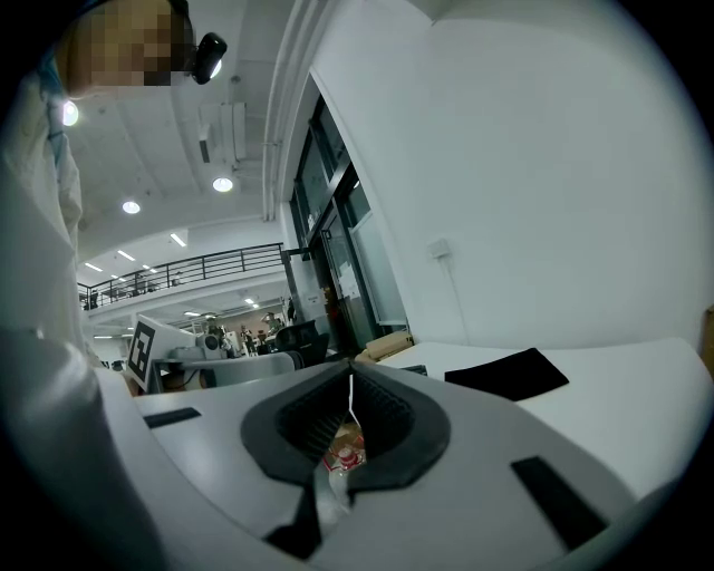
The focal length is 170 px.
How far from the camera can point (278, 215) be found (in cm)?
522.3

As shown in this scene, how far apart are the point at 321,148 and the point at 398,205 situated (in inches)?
105.35

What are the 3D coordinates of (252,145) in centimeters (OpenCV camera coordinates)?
(-242.6, -331.2, 310.1)

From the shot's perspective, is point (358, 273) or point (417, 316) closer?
point (417, 316)

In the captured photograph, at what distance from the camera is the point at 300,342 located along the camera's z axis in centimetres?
113.2

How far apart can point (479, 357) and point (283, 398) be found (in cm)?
78.5

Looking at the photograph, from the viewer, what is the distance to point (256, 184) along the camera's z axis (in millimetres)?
4331

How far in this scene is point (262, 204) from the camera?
4963 millimetres

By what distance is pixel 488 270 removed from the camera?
60.9cm

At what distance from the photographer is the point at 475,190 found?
1.884 feet

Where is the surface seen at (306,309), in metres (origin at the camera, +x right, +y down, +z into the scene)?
(-0.944, 0.589, 3.379)

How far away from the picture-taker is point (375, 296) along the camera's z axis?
2.119 meters

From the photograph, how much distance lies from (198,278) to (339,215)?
4652 mm

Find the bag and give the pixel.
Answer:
[509, 375]

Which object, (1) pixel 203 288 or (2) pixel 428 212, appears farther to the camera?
(1) pixel 203 288

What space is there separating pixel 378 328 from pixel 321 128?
391.4cm

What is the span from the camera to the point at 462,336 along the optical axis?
76.1cm

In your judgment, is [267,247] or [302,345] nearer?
[302,345]
